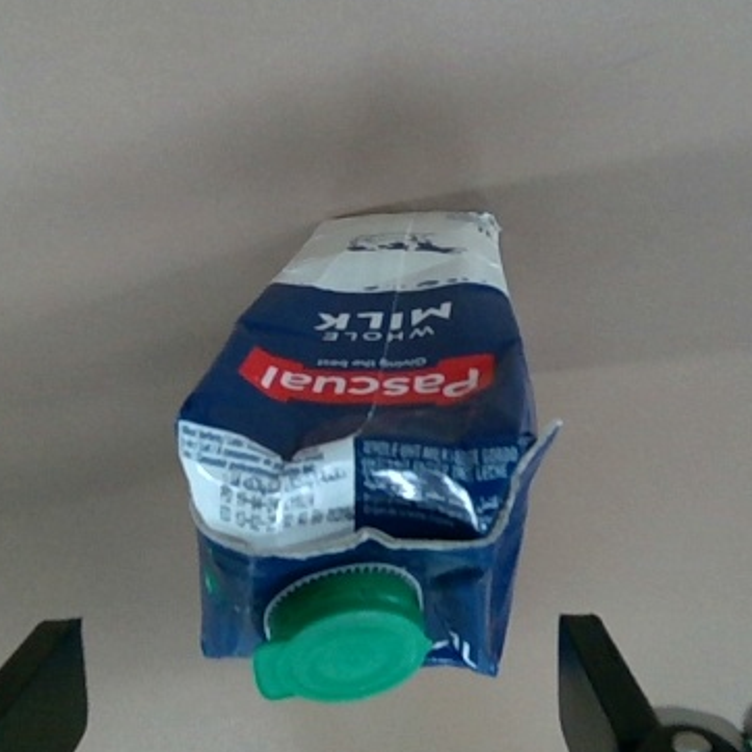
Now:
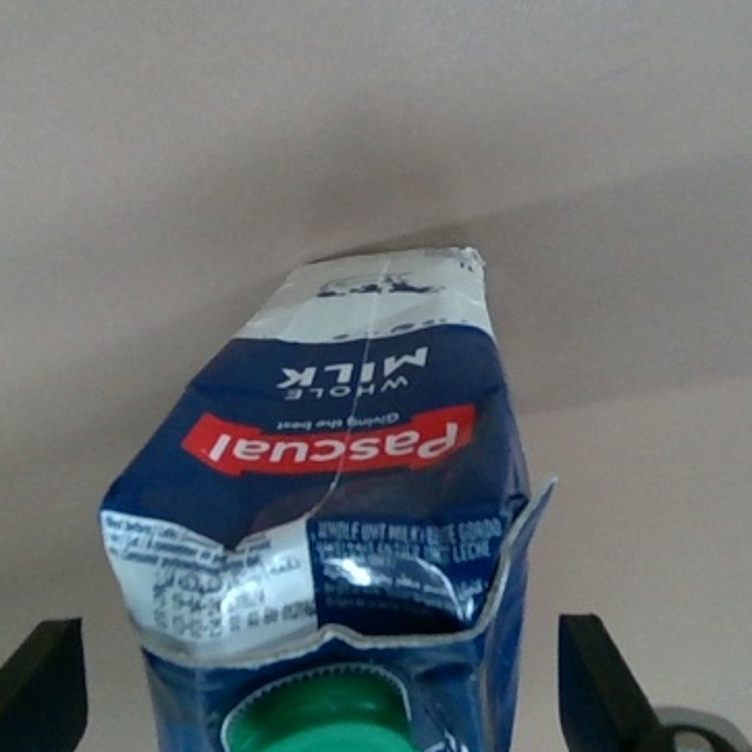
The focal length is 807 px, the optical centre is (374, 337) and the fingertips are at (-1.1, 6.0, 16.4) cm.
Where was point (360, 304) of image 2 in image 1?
[388, 259]
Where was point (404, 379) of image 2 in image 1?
[430, 328]
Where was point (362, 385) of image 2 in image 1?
[392, 332]
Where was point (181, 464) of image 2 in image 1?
[239, 387]
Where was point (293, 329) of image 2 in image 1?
[328, 278]
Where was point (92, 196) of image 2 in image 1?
[133, 139]
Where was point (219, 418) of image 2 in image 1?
[266, 352]
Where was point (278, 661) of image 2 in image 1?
[322, 554]
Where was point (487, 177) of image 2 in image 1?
[508, 148]
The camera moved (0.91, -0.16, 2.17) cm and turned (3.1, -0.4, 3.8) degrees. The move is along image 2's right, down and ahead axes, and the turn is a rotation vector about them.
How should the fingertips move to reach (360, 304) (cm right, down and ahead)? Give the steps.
Match in image 1: (388, 259)
Lens distortion: small
Without the rotation = (388, 259) rotated by (-3.1, 0.4, -3.8) degrees = (390, 302)
Parallax in x = 390 − 360 = 30 px
Pixels from centre = 390 − 374 = 16 px
Depth = (focal length × move right − pixels from centre × move ahead) ÷ parallax = (807 × 0.91 − 16 × 2.17) ÷ 30 = (734.37 − 34.72) ÷ 30 = 699.65 ÷ 30 = 23.3 cm
Right of the camera = (x − centre x) × depth ÷ focal length = (360 − 374) × 23.3 ÷ 807 = -0.4 cm
Down from the camera = (y − centre y) × depth ÷ focal length = (304 − 337) × 23.3 ÷ 807 = -1.0 cm
From the fingertips = (right, down, depth) − fingertips = (-0.4, -1.0, 23.3) − (-1.1, 6.0, 16.4) = (0.7, -7.0, 6.9) cm
Is that point where the fingertips would close? no
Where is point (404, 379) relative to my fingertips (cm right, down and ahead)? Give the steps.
Match in image 1: (430, 328)
Lens distortion: small
Without the rotation = (430, 328) rotated by (-3.1, 0.4, -3.8) degrees = (436, 368)
Parallax in x = 436 − 404 = 32 px
Pixels from centre = 436 − 374 = 62 px
Depth = (focal length × move right − pixels from centre × move ahead) ÷ parallax = (807 × 0.91 − 62 × 2.17) ÷ 32 = (734.37 − 134.54) ÷ 32 = 599.83 ÷ 32 = 18.7 cm
Right of the camera = (x − centre x) × depth ÷ focal length = (404 − 374) × 18.7 ÷ 807 = 0.7 cm
Down from the camera = (y − centre y) × depth ÷ focal length = (379 − 337) × 18.7 ÷ 807 = 1.0 cm
From the fingertips = (right, down, depth) − fingertips = (0.7, 1.0, 18.7) − (-1.1, 6.0, 16.4) = (1.8, -5.0, 2.3) cm
Is that point where the fingertips would close? no
